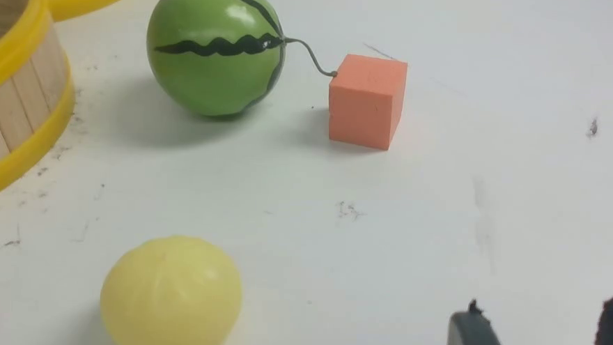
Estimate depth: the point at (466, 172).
Approximately 33.6 centimeters.
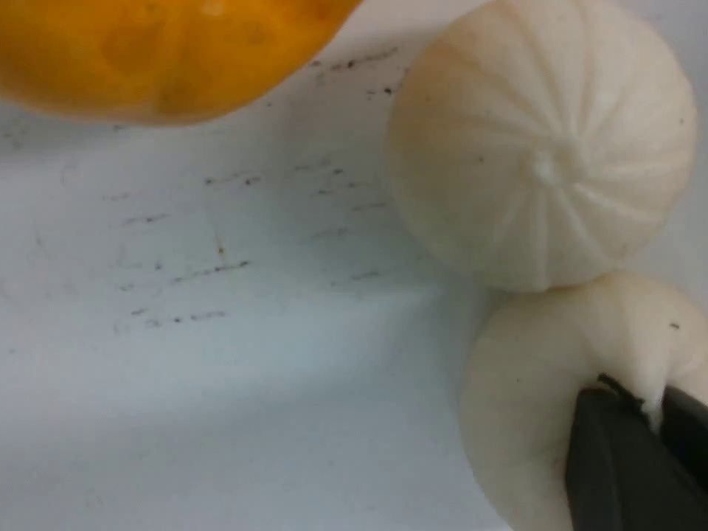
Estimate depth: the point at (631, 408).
Approximately 10.5 centimeters.
